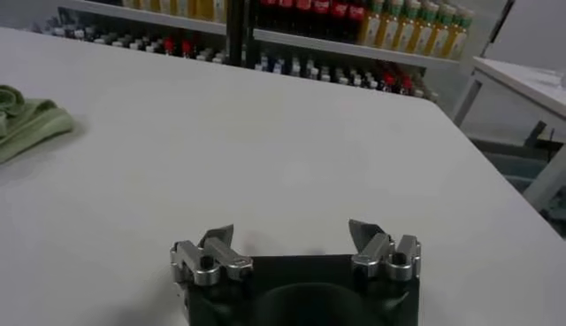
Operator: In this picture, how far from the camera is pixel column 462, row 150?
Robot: By my estimate, pixel column 462, row 150 is 17 in from the camera.
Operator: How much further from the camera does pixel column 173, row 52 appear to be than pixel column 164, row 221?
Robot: The front-to-back separation from pixel column 164, row 221 back to pixel column 173, row 52 is 40 in.
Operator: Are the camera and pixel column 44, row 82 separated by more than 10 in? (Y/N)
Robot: Y.
